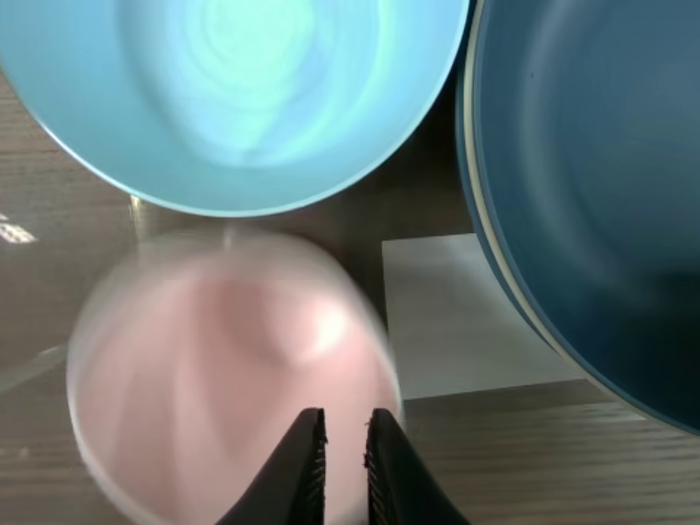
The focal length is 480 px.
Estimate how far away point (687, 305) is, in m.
0.175
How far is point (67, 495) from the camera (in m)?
0.215
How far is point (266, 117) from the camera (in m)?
0.167
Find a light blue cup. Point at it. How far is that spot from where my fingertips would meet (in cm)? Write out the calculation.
Where the fingertips would meet: pixel (346, 431), depth ≈ 9.5 cm
Light blue cup: pixel (231, 104), depth ≈ 16.5 cm
Forward = object depth - fingertip depth = 16.5 - 9.5 = 7.0 cm
Right of the fingertips ≈ -4.1 cm
Down from the fingertips ≈ -9.0 cm
Total distance = √(forward² + right² + down²) = √(7.0² + (-4.1)² + (-9.0)²) = 12.1 cm
